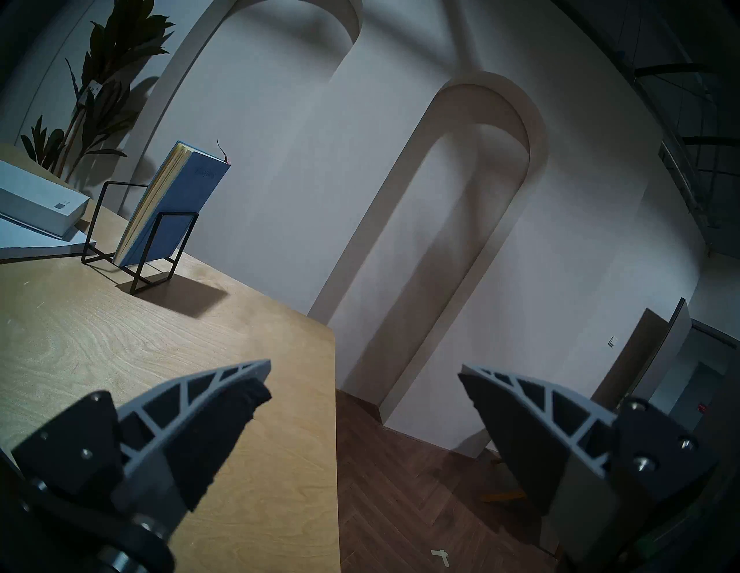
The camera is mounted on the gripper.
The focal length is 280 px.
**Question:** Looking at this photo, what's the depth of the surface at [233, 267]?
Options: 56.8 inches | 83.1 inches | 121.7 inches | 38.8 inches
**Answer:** 56.8 inches

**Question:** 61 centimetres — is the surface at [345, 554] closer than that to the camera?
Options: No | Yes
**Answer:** No

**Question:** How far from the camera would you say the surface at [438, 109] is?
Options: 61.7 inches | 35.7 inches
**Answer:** 61.7 inches

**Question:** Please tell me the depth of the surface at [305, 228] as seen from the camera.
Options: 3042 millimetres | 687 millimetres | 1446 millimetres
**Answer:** 1446 millimetres

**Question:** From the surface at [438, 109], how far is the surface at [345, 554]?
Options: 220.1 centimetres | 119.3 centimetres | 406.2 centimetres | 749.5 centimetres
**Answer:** 220.1 centimetres

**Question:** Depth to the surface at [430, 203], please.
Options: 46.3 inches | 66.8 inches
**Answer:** 66.8 inches

